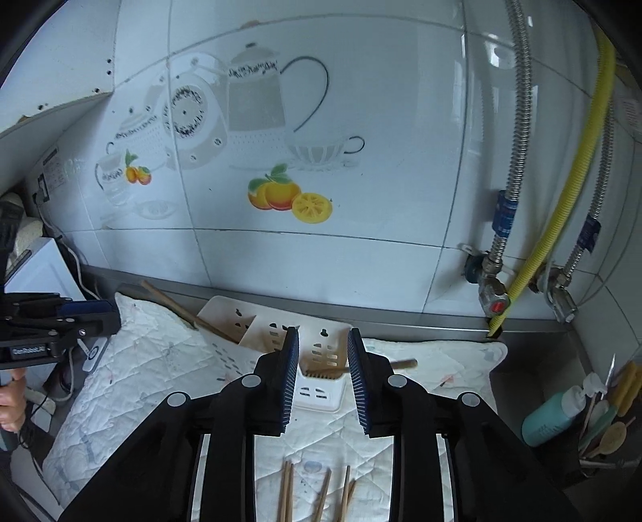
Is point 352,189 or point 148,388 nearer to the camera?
point 352,189

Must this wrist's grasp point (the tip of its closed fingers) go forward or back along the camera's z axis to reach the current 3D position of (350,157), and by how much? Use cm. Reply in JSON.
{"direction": "forward", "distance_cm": 9.9}

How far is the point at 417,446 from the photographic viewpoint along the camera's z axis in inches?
1.98

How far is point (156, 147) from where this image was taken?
0.810ft

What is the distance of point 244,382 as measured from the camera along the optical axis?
77 millimetres

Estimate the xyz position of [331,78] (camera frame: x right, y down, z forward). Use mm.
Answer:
(10, -185, 180)

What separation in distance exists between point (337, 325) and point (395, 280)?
0.10 metres

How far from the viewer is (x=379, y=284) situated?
31.7 centimetres

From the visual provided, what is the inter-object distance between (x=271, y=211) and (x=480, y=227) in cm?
24.8

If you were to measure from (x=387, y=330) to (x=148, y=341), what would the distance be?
0.47 metres

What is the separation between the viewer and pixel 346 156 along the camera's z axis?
0.748 feet

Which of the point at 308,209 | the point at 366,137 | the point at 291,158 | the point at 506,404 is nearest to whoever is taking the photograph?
the point at 366,137

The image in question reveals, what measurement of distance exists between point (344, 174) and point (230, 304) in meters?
0.22

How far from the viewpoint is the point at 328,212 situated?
270 millimetres

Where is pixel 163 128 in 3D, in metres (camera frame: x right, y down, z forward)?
(-0.201, -0.186, 0.229)

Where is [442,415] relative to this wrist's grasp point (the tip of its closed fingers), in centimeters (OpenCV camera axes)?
(4.0, 1.1, -6.4)

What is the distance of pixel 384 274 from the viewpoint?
306mm

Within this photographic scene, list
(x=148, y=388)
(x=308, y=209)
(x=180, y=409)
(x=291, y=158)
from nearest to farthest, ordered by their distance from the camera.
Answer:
(x=180, y=409)
(x=291, y=158)
(x=308, y=209)
(x=148, y=388)

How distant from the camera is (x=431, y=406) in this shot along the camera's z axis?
0.07 m

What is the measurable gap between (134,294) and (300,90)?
0.50m

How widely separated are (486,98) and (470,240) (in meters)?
0.17

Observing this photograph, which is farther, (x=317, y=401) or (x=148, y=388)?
(x=148, y=388)

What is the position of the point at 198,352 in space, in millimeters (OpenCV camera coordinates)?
(-226, 147, 405)

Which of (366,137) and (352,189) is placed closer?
(366,137)

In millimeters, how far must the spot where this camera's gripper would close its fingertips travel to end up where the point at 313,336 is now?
182

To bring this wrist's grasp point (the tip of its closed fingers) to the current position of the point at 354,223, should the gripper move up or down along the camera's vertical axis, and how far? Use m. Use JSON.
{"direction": "up", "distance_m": 0.093}

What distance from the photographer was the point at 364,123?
0.668 ft
